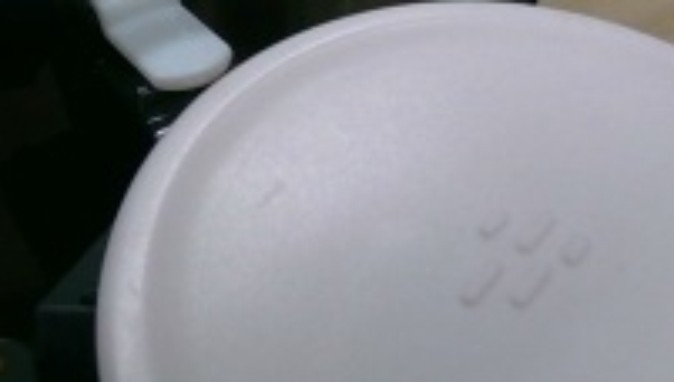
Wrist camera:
Q1. Give me the depth of the point at column 276, row 169. Measure in centimeters. Roughly is fine.
A1. 8cm.

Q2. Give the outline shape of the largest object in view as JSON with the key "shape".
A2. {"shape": "round"}

Q3. depth from camera for the point at column 326, row 336
Measure in centimeters. Roughly is fine.
A3. Close to 6cm.

Q4. Depth to the spot @ column 531, row 303, please. Measure in centimeters. Roughly is fine.
A4. The spot @ column 531, row 303 sits about 7cm away.

Q5. Determine the distance from the spot @ column 531, row 303 to the point at column 276, row 169. Measure in centimeters. Roughly is fine.
A5. 3cm

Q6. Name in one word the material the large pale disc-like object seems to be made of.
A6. Plastic

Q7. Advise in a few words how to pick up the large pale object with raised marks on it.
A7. Grip the rim gently

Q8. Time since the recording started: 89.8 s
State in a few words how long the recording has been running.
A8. 89.8 s

